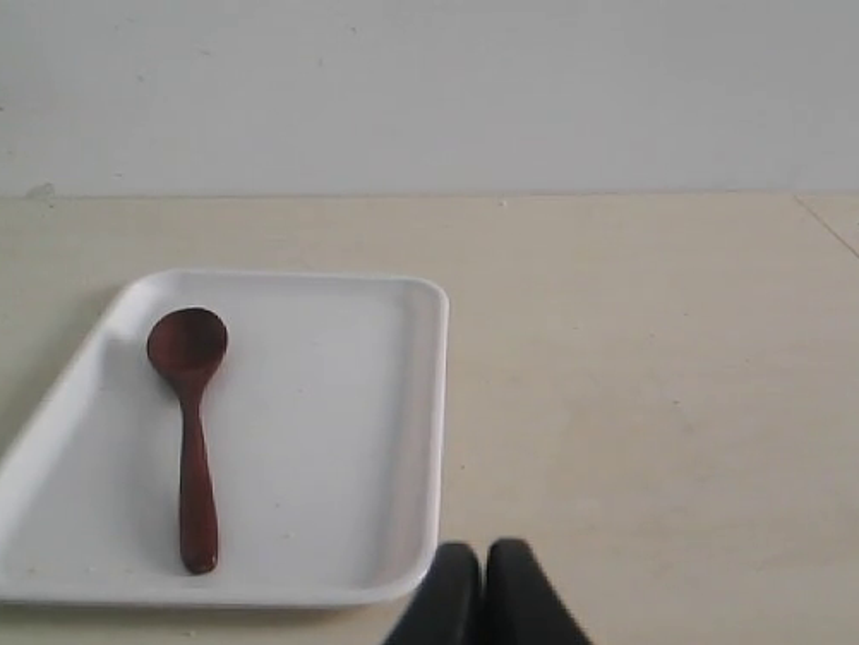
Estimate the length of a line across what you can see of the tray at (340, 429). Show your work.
True span ~ 19.7 cm
Edges: (19, 433), (441, 448)
Apparent span = sqrt((441 - 19)**2 + (448 - 433)**2) = 422 px
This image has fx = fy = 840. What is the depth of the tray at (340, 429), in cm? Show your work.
Distance = focal length * true span / apparent span = 840 * 19.7 / 422 = 39.2 cm
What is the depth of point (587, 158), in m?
0.667
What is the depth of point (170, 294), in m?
0.521
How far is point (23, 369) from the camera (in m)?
0.452
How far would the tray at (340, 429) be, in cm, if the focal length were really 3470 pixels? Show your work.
Distance = focal length * true span / apparent span = 3470 * 19.7 / 422 = 162.0 cm
